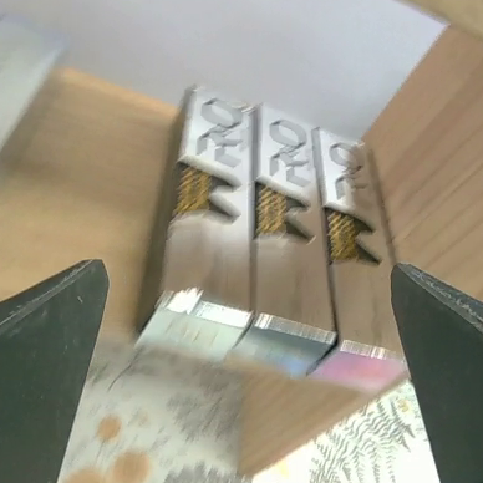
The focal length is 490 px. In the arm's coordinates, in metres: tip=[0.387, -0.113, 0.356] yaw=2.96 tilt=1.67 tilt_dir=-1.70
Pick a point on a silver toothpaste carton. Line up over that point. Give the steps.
Silver toothpaste carton: pixel (290, 335)
Going straight down, the gripper lands at: (166, 387)
Gap right in the image: about 0.058 m
Gap up in the image: about 0.039 m
Image right, in the arm's axes = (cos(yaw), sin(yaw)) = (cos(2.96), sin(2.96)) = (-0.984, 0.181)
Image up, in the arm's axes = (-sin(yaw), cos(yaw)) = (-0.181, -0.984)
Move = gap right * image right + gap up * image up = 0.058 * (-0.984, 0.181) + 0.039 * (-0.181, -0.984) = (-0.064, -0.028) m
Goal = tip + move = (0.387, -0.113) + (-0.064, -0.028) = (0.323, -0.141) m
Length of the move = sqrt((-0.064)^2 + (-0.028)^2) = 0.070 m
Already lined up (within 0.02 m)? 0.070 >= 0.02, so no
